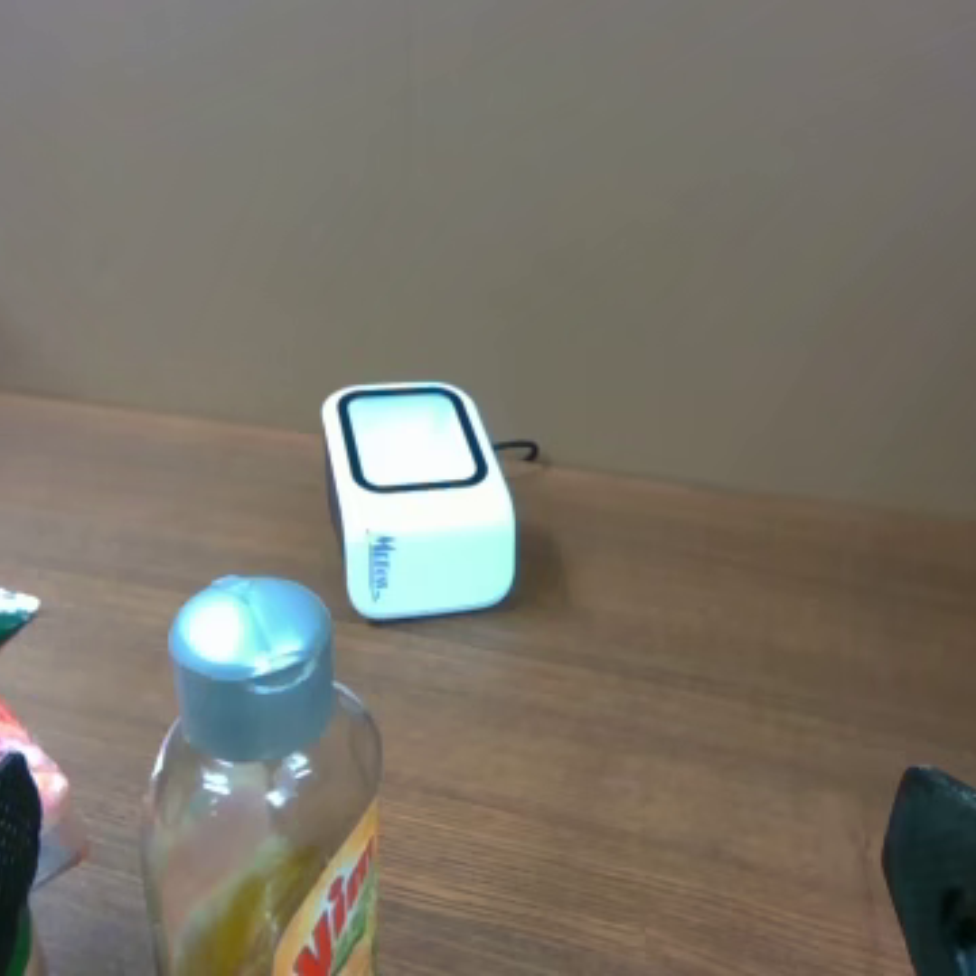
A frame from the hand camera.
To reach the yellow bottle, what x, y, z offset in centimetres should be added to the fingertip position? Axes are the camera's: x forward, y right, z up.
7.9, -4.0, -3.4
